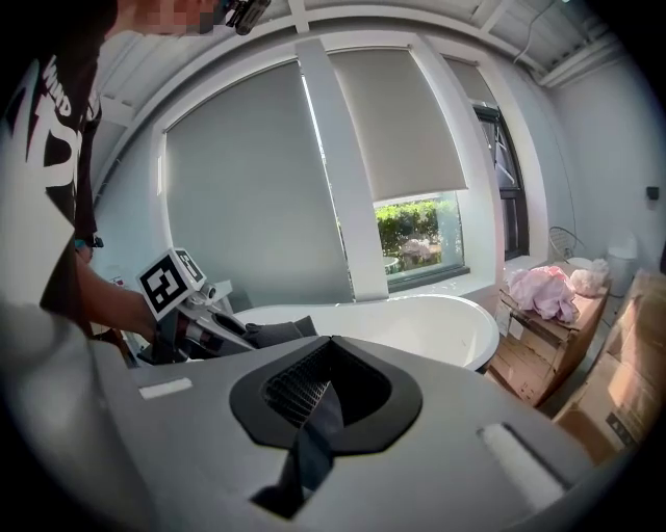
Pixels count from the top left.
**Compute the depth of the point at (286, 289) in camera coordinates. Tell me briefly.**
The depth of the point at (286, 289) is 109.4 centimetres.

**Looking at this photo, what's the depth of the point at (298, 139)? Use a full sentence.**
From where the picture was taken, the point at (298, 139) is about 89.9 centimetres away.

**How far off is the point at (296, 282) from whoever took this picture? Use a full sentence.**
The z-distance from the camera to the point at (296, 282) is 108.0 centimetres.

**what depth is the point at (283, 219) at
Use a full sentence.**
Seen from the camera, the point at (283, 219) lies at a depth of 100.6 centimetres.

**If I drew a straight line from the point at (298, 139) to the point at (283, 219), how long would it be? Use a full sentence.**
As the crow flies, the point at (298, 139) to the point at (283, 219) is 56.7 centimetres.

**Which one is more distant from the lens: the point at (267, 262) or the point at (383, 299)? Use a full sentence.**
When the point at (267, 262) and the point at (383, 299) are compared by camera distance, the farther is the point at (267, 262).

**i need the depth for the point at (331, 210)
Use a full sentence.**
Seen from the camera, the point at (331, 210) lies at a depth of 98.7 centimetres.

